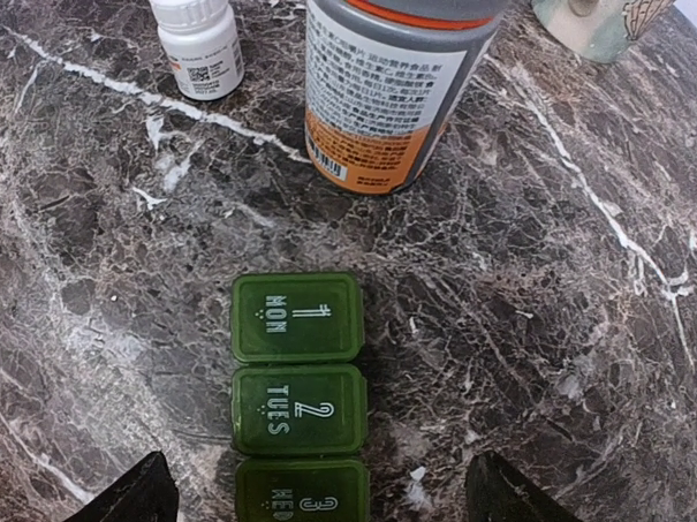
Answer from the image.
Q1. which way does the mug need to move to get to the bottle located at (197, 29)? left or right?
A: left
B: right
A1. A

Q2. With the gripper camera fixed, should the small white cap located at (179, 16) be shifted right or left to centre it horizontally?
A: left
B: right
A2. B

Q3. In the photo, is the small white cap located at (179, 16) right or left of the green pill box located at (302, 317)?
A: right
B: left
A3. B

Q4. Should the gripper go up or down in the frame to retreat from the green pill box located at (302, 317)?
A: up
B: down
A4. B

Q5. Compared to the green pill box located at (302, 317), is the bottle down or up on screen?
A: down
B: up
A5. B

